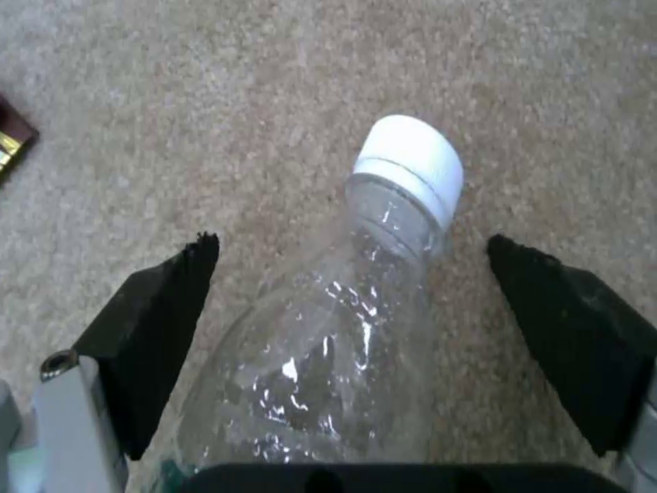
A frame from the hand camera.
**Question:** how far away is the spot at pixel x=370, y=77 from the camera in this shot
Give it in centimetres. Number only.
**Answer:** 14.0

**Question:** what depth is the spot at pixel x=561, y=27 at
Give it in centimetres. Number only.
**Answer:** 13.3

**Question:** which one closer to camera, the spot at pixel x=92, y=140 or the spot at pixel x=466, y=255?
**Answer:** spot at pixel x=466, y=255

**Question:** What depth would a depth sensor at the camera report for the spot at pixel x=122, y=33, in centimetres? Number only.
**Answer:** 16.4

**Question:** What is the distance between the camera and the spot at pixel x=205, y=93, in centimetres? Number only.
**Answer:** 14.5

